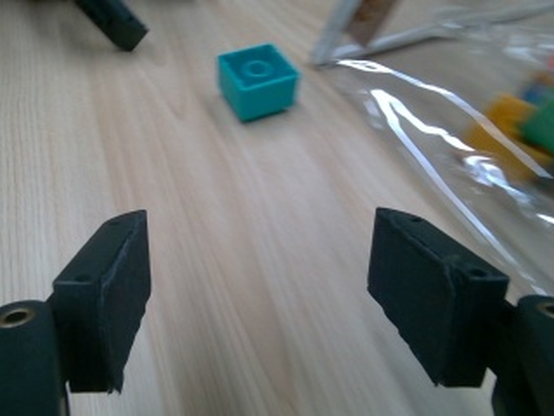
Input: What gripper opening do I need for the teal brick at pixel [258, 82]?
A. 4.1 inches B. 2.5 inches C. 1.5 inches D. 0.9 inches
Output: C
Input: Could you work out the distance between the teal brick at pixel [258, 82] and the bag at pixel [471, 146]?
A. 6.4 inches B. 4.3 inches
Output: B
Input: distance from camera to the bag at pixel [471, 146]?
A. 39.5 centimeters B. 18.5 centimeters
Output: B
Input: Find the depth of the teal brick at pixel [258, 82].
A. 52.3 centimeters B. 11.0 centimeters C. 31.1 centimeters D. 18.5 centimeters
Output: D
